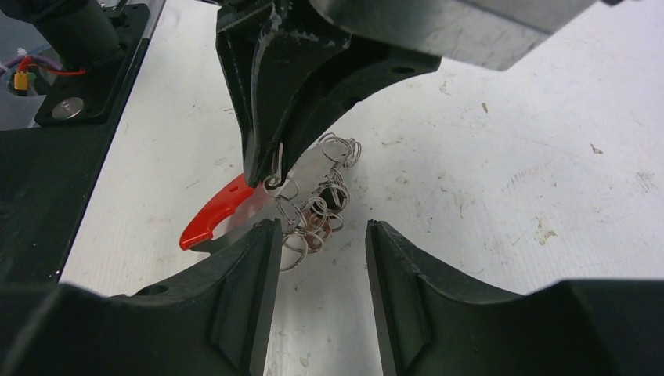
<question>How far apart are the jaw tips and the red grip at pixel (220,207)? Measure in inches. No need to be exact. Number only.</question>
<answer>3</answer>
